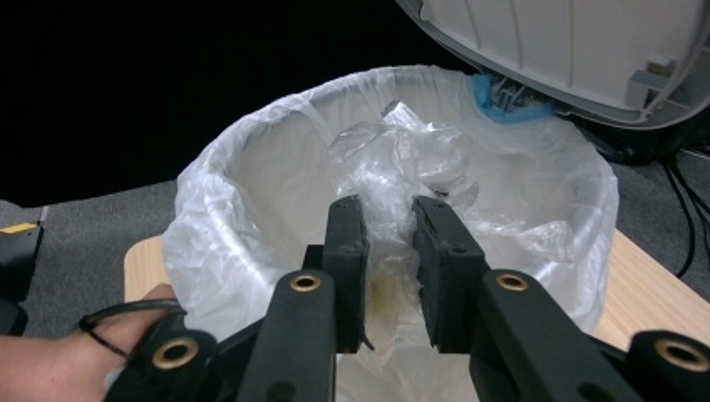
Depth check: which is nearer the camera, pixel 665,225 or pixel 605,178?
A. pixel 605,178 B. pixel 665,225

A

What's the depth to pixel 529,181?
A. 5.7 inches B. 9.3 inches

B

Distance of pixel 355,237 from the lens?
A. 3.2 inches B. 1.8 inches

A

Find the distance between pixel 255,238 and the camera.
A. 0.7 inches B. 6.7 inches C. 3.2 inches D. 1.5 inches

B

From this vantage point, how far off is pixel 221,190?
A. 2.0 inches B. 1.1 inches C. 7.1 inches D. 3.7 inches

C

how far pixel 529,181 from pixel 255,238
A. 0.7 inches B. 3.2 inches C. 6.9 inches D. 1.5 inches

C

